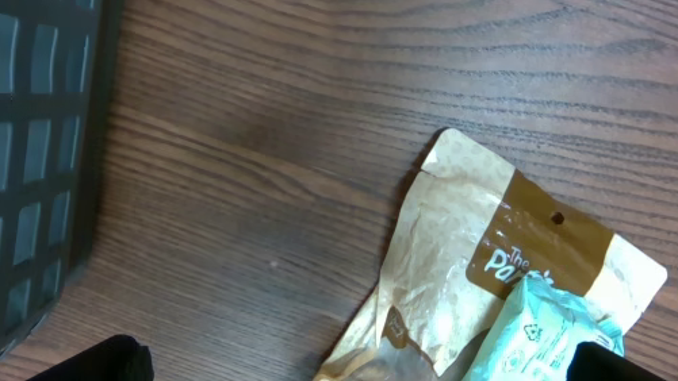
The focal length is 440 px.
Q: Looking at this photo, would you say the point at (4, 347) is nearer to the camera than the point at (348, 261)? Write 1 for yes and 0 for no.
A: 1
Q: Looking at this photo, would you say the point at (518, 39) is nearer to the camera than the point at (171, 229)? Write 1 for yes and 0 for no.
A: 1
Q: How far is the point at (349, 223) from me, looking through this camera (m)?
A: 0.251 metres
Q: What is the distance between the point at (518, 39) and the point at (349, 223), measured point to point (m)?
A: 0.132 metres
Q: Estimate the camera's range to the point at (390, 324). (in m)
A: 0.239 metres
